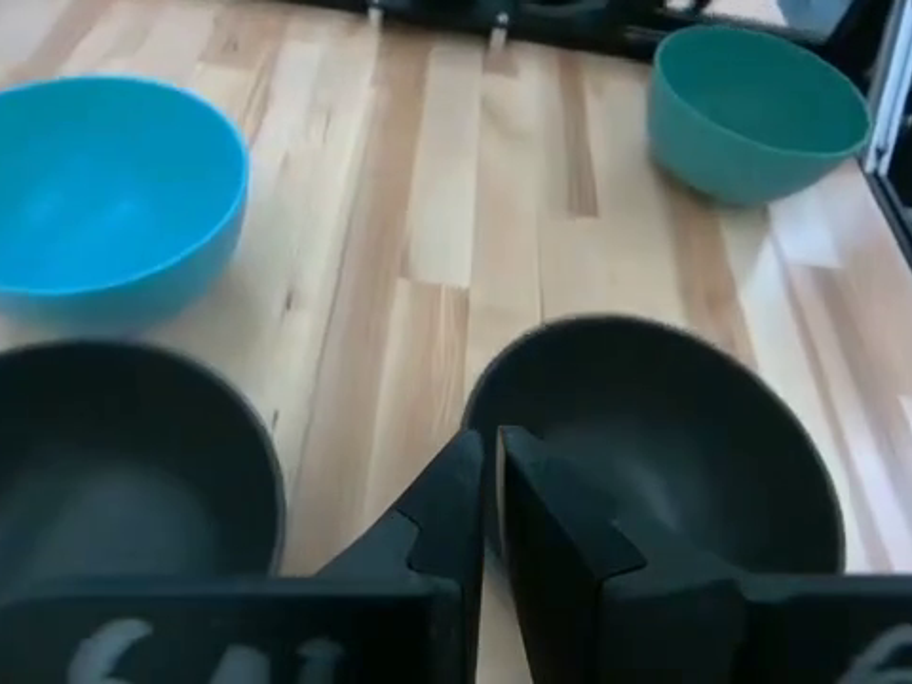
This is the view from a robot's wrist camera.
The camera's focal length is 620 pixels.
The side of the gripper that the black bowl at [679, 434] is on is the right.
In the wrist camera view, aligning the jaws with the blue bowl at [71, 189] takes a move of 20.7 cm left and 2.4 cm up.
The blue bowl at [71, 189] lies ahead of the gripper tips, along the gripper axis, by 24.7 cm.
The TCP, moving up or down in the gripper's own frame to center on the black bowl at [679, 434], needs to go 8.2 cm down.
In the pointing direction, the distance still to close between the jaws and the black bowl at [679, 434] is 16.5 cm.
